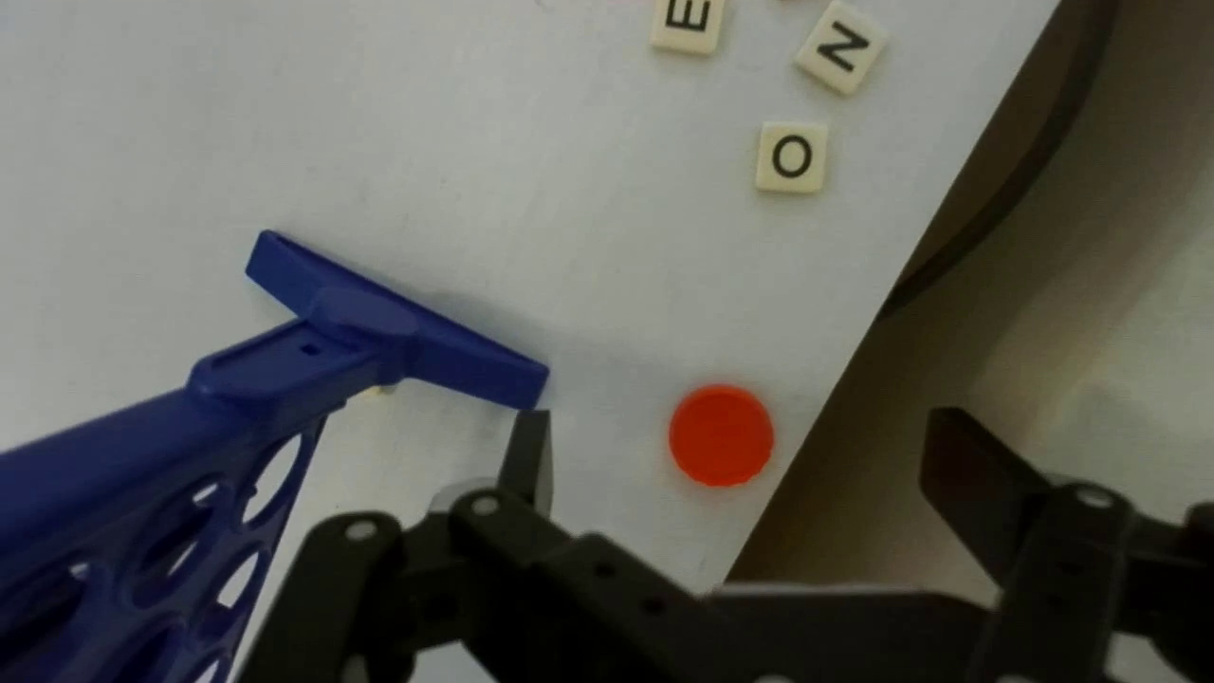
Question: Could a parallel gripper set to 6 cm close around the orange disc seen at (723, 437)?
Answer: Yes

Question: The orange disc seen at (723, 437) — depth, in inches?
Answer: About 8.4 in

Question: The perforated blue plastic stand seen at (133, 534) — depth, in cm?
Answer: About 11.8 cm

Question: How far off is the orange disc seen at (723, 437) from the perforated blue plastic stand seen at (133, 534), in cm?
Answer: About 15.0 cm

